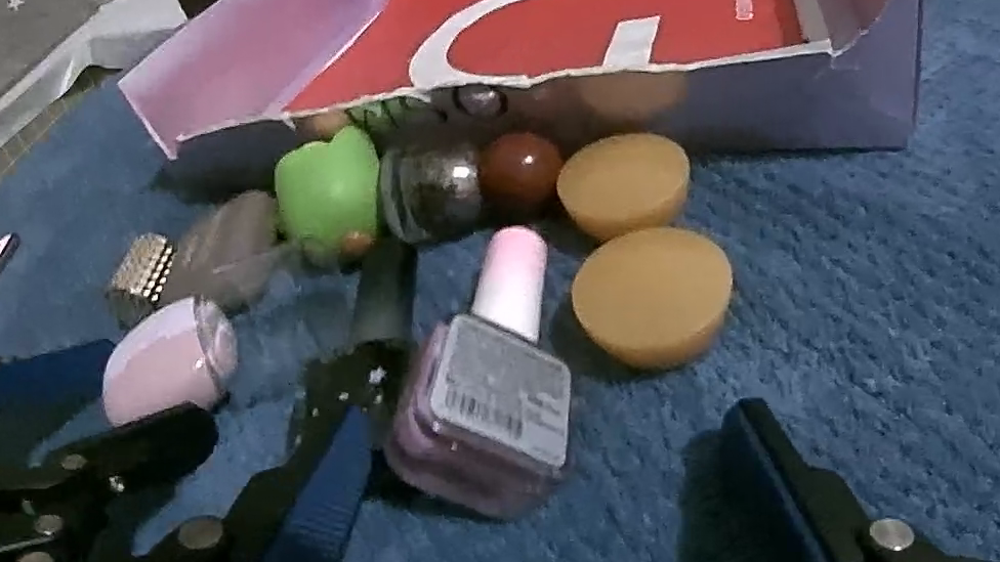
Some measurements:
Q1. Moving sideways, through which edge could the green toy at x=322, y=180 leave the frame only after the longer trip: right or left?
A1. right

Q2. If you nudge a selection box from the green toy to the lilac nail-polish bottle at x=481, y=425 on this image using arrow keys, do you press right or left?
A2. right

Q3. Comparing closeness to the camera, which of these claims is a mistake: the lilac nail-polish bottle at x=481, y=425 is nearer or the green toy is nearer?
A3. the green toy is nearer

